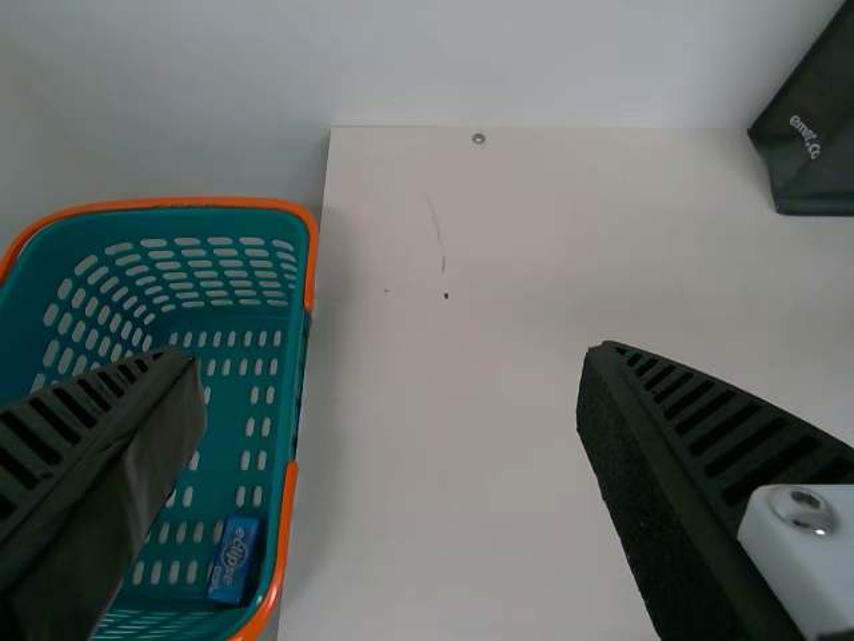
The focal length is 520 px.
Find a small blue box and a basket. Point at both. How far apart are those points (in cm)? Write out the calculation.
Small blue box: pixel (235, 550), depth ≈ 50.4 cm
Basket: pixel (108, 281), depth ≈ 54.4 cm
Gap in the image plane ≈ 30.4 cm
Depth gap = 54.4 - 50.4 = 4.0 cm
Straight-line distance = √(gap in the image plane² + depth gap²) = √(30.4² + 4.0²) = 30.7 cm
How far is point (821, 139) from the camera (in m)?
0.493
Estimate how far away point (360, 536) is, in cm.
40.4
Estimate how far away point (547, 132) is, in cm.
60.1
